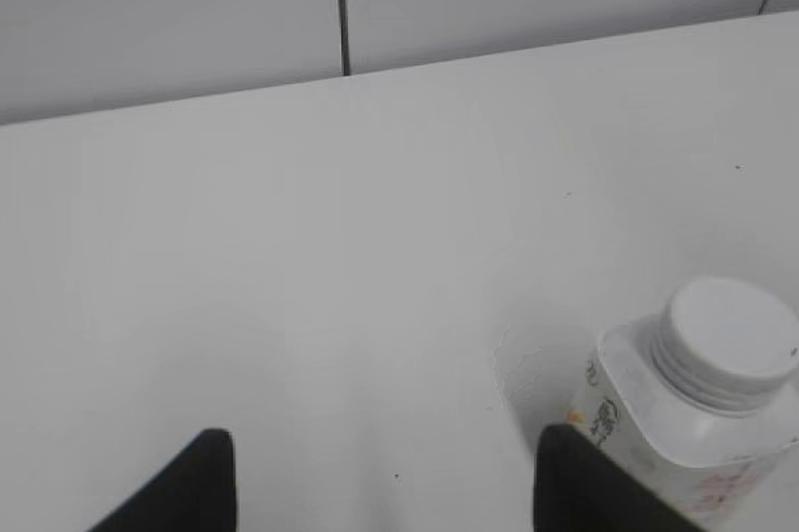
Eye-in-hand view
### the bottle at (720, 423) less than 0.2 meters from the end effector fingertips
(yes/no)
Yes

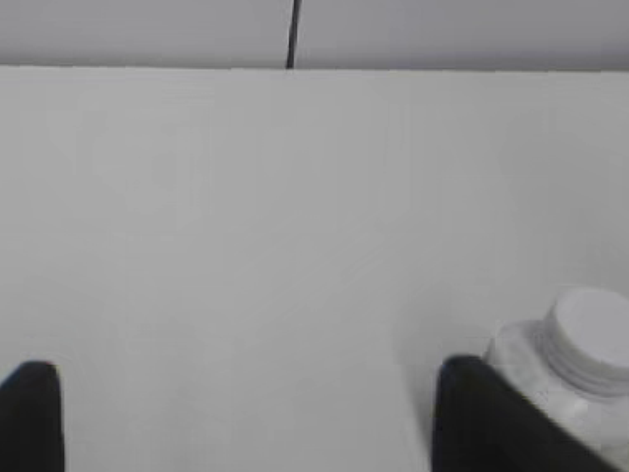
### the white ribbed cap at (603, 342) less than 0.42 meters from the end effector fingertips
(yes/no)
Yes

